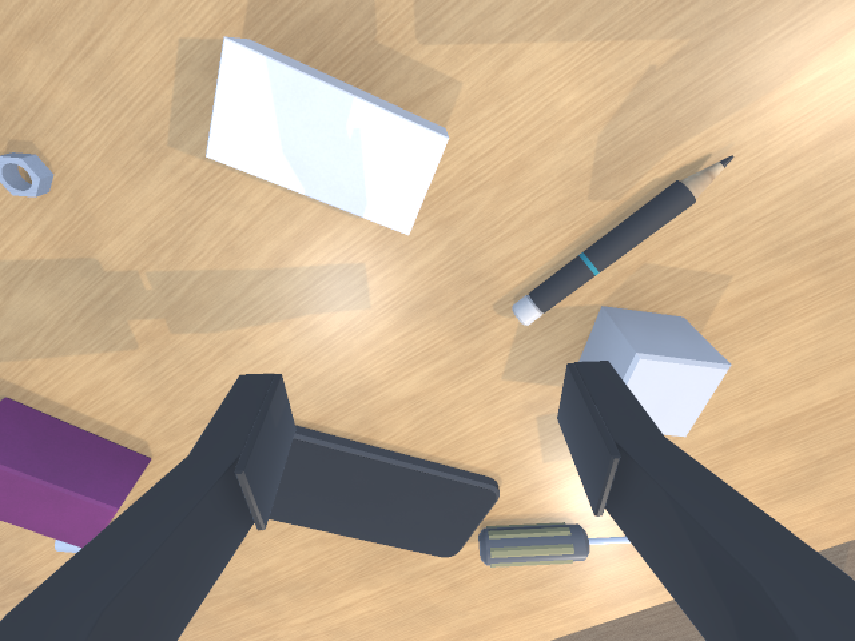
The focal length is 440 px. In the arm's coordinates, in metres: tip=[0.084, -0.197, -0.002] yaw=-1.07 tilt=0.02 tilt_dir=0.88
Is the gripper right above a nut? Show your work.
Nut: pixel (31, 167)
Spot straight below the gripper: (423, 279)
Gap right in the image ~ -0.128 m
Gap up in the image ~ 0.049 m
Image right, in the arm's axes = (cos(yaw), sin(yaw)) = (cos(-1.07), sin(-1.07)) = (0.480, -0.877)
Image up, in the arm's axes = (-sin(yaw), cos(yaw)) = (0.877, 0.480)
Move = gap right * image right + gap up * image up = -0.128 * (0.480, -0.877) + 0.049 * (0.877, 0.480) = (-0.018, 0.136) m
Target = tip + move = (0.084, -0.197) + (-0.018, 0.136) = (0.066, -0.061) m
Distance to move = sqrt((-0.018)**2 + 0.136**2) = 0.137 m
Lined up (within 0.02 m)? 0.137 >= 0.02, so no
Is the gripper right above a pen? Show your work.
Pen: pixel (616, 243)
Spot straight below the gripper: (423, 279)
Gap right in the image ~ 0.071 m
Gap up in the image ~ 0.017 m
Image right, in the arm's axes = (cos(yaw), sin(yaw)) = (cos(-1.07), sin(-1.07)) = (0.480, -0.877)
Image up, in the arm's axes = (-sin(yaw), cos(yaw)) = (0.877, 0.480)
Move = gap right * image right + gap up * image up = 0.071 * (0.480, -0.877) + 0.017 * (0.877, 0.480) = (0.049, -0.054) m
Target = tip + move = (0.084, -0.197) + (0.049, -0.054) = (0.133, -0.251) m
Distance to move = sqrt(0.049**2 + (-0.054)**2) = 0.073 m
Lined up (within 0.02 m)? 0.073 >= 0.02, so no
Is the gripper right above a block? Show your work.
Block: pixel (321, 136)
Spot straight below the gripper: (423, 279)
Gap right in the image ~ -0.028 m
Gap up in the image ~ 0.057 m
Image right, in the arm's axes = (cos(yaw), sin(yaw)) = (cos(-1.07), sin(-1.07)) = (0.480, -0.877)
Image up, in the arm's axes = (-sin(yaw), cos(yaw)) = (0.877, 0.480)
Move = gap right * image right + gap up * image up = -0.028 * (0.480, -0.877) + 0.057 * (0.877, 0.480) = (0.037, 0.052) m
Target = tip + move = (0.084, -0.197) + (0.037, 0.052) = (0.121, -0.145) m
Distance to move = sqrt(0.037**2 + 0.052**2) = 0.064 m
Lined up (within 0.02 m)? 0.064 >= 0.02, so no
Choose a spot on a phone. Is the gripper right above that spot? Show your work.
Phone: pixel (380, 494)
Spot straight below the gripper: (423, 279)
Gap right in the image ~ -0.027 m
Gap up in the image ~ -0.120 m
Image right, in the arm's axes = (cos(yaw), sin(yaw)) = (cos(-1.07), sin(-1.07)) = (0.480, -0.877)
Image up, in the arm's axes = (-sin(yaw), cos(yaw)) = (0.877, 0.480)
Move = gap right * image right + gap up * image up = -0.027 * (0.480, -0.877) + (-0.120) * (0.877, 0.480) = (-0.118, -0.034) m
Target = tip + move = (0.084, -0.197) + (-0.118, -0.034) = (-0.034, -0.231) m
Distance to move = sqrt((-0.118)**2 + (-0.034)**2) = 0.123 m
Lined up (within 0.02 m)? 0.123 >= 0.02, so no
